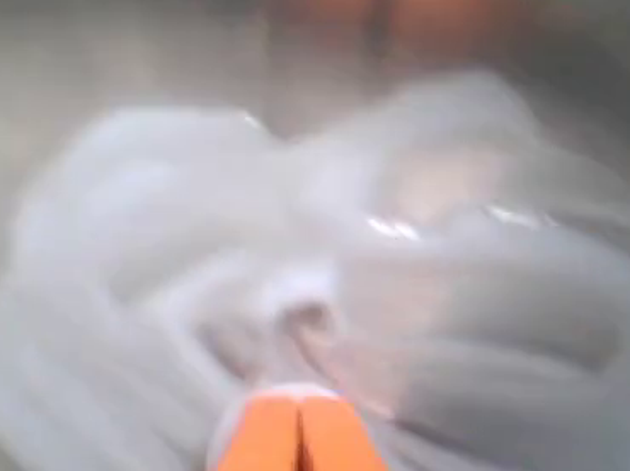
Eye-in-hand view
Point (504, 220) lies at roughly 120 mm from the camera.
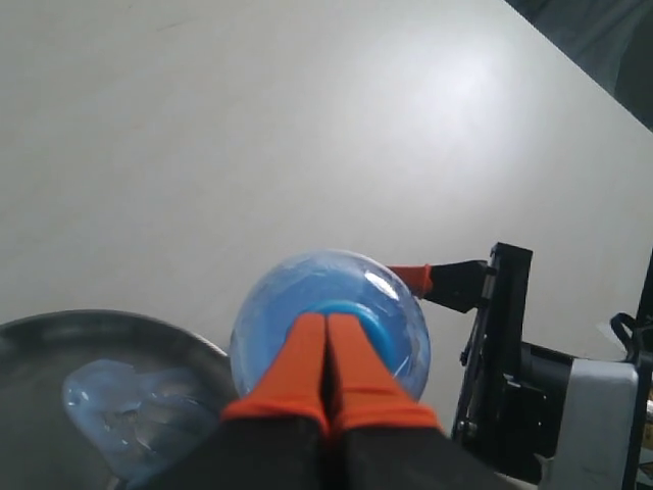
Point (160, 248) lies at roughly 364 mm from the camera.
